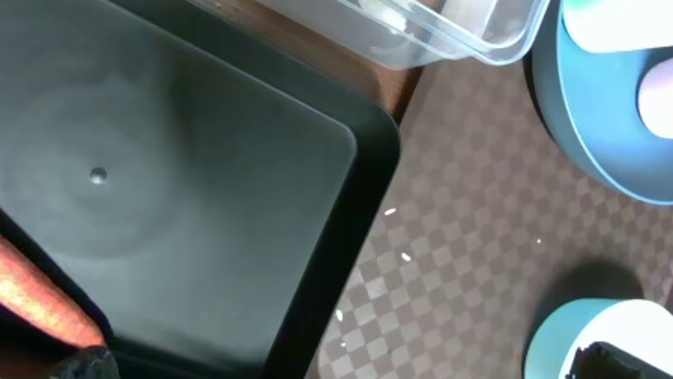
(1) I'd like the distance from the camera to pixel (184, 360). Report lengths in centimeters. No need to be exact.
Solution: 27 centimeters
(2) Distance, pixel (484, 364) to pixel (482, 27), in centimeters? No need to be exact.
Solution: 22 centimeters
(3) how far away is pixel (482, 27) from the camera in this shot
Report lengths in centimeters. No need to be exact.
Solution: 25 centimeters
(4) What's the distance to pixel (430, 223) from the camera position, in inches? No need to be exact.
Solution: 12 inches
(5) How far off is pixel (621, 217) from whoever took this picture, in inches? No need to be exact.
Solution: 15 inches
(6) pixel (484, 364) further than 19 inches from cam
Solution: no
